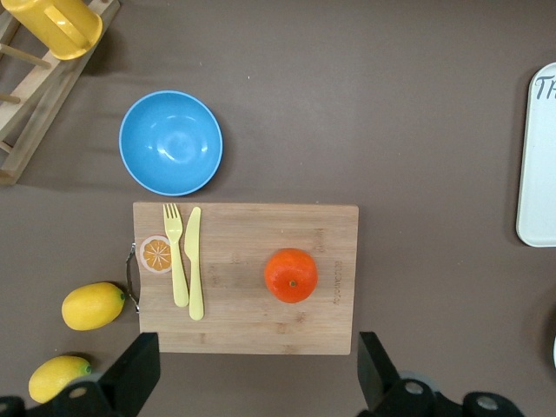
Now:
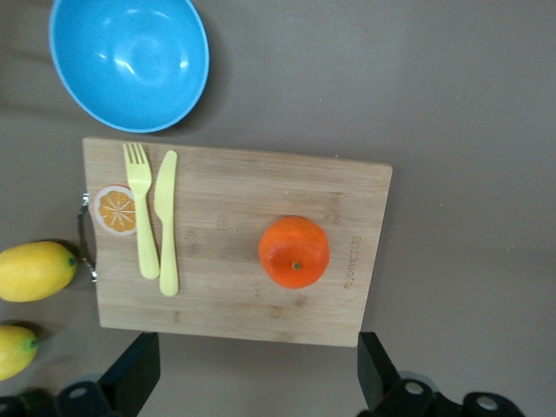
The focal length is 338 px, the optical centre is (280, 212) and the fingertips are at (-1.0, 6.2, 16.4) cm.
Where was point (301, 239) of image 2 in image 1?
[294, 263]
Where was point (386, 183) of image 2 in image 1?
[355, 219]
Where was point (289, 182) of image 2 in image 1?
[284, 224]
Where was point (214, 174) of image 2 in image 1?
[228, 221]
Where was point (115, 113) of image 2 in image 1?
[158, 183]
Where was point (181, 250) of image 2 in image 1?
[205, 282]
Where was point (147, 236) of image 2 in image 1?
[179, 272]
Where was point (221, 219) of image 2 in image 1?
[235, 255]
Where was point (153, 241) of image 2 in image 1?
[183, 276]
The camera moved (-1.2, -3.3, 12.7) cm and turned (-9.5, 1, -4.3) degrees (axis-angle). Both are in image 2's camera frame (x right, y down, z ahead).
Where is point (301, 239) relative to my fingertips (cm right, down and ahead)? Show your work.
Same point in image 1: (294, 263)
Lens distortion: small
Corrected for the turn = (294, 263) rotated by (9.5, -1, 4.3) degrees = (286, 207)
Parallax in y = 207 − 239 = -32 px
Pixels from centre = 207 − 212 = -5 px
Depth = (focal length × move down − pixels from centre × move ahead) / parallax = (338 × (-3.3) − (-5) × 12.7) / (-32) = (-1115.4 − (-63.5)) / (-32) = -1051.9 / (-32) = 32.9 cm
Right of the camera = (x − centre x) × depth / focal length = (301 − 280) × 32.9 / 338 = 2.0 cm
Down from the camera = (y − centre y) × depth / focal length = (239 − 212) × 32.9 / 338 = 2.6 cm
From the fingertips = (right, down, depth) − fingertips = (2.0, 2.6, 32.9) − (-1.0, 6.2, 16.4) = (3.0, -3.6, 16.5) cm
Between the fingers? no
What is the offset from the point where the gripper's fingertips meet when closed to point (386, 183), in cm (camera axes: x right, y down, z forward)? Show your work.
Same point in image 1: (355, 219)
Lens distortion: small
Corrected for the turn = (355, 219) rotated by (9.5, -1, 4.3) degrees = (351, 168)
Parallax in x = 351 − 386 = -35 px
Pixels from centre = 351 − 280 = 71 px
Depth = (focal length × move right − pixels from centre × move ahead) / parallax = (338 × (-1.2) − 71 × 12.7) / (-35) = (-405.6 − 901.7) / (-35) = -1307.3 / (-35) = 37.4 cm
Right of the camera = (x − centre x) × depth / focal length = (386 − 280) × 37.4 / 338 = 11.7 cm
Down from the camera = (y − centre y) × depth / focal length = (183 − 212) × 37.4 / 338 = -3.2 cm
From the fingertips = (right, down, depth) − fingertips = (11.7, -3.2, 37.4) − (-1.0, 6.2, 16.4) = (12.7, -9.4, 21.0) cm
Between the fingers? no
